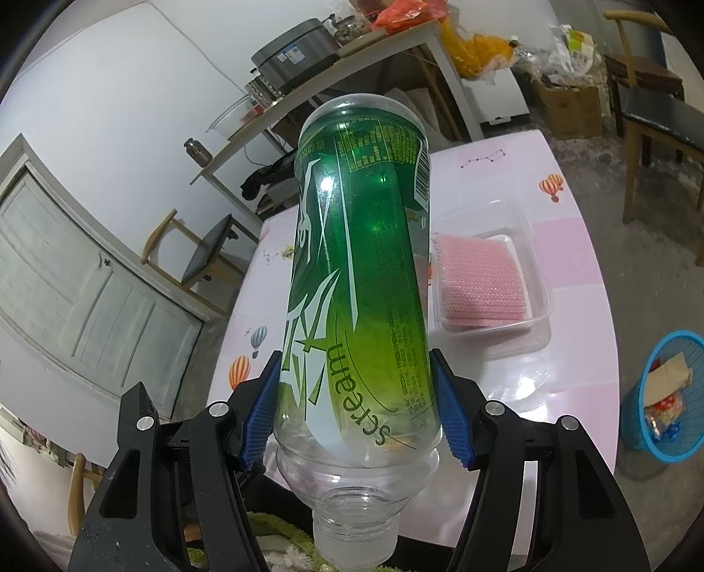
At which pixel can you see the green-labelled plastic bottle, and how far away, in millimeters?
(361,282), 97 millimeters

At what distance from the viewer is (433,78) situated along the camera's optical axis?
1059mm

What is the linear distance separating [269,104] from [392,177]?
1152 mm

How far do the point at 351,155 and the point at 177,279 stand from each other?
5.507 feet

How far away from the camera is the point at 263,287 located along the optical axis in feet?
1.80

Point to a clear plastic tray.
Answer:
(535,264)

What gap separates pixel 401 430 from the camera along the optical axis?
0.09m

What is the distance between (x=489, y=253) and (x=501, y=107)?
1.39 m

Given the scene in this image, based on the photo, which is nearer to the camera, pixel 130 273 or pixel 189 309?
pixel 130 273

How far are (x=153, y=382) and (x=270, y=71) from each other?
1888 millimetres

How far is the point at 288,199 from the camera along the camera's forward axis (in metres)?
1.26

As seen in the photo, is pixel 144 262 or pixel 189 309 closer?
pixel 144 262

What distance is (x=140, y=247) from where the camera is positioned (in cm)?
118.9

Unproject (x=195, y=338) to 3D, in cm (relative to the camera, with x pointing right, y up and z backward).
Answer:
(-120.9, -35.8, -170.6)

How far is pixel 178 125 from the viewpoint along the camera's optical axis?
1327 mm

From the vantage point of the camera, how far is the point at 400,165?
0.11 metres

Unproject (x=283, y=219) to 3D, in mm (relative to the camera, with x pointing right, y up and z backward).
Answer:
(-208, 191, -703)

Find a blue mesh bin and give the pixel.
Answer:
(660, 396)

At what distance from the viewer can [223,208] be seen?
165.1 centimetres

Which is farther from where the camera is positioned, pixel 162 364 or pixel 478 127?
pixel 162 364
